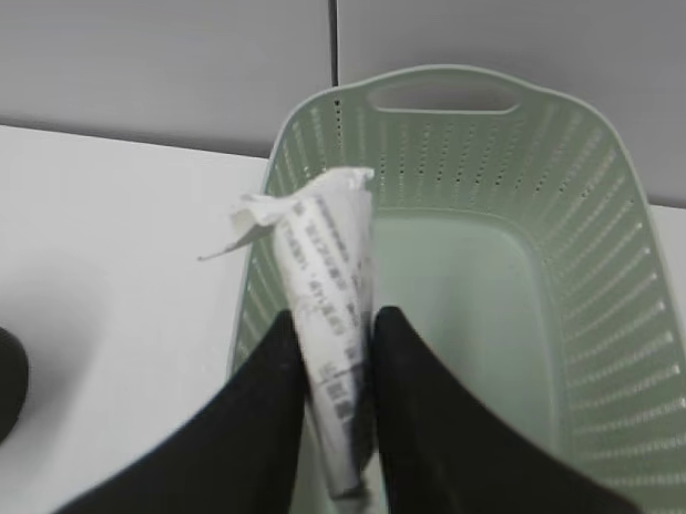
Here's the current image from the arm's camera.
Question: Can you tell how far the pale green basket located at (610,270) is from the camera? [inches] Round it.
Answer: 9 in.

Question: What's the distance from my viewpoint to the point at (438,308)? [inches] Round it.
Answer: 11 in.

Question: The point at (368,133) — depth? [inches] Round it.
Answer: 10 in.

